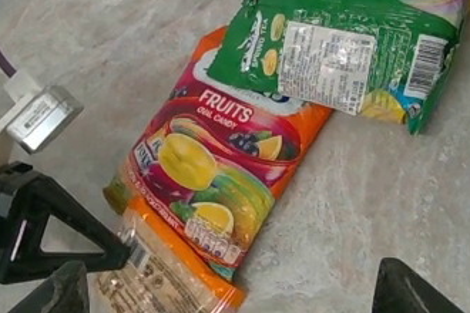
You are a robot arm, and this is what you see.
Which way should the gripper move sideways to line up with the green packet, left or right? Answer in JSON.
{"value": "right"}
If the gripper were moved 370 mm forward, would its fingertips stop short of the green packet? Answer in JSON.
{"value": false}
